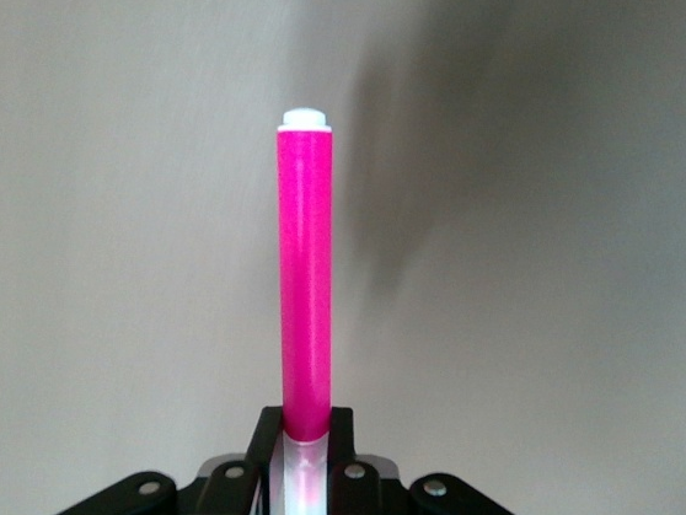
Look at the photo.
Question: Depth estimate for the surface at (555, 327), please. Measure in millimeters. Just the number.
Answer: 246

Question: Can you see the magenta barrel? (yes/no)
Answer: Yes

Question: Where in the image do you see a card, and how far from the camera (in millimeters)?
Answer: Not in view

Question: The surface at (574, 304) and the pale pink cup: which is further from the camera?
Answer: Pale pink cup not found

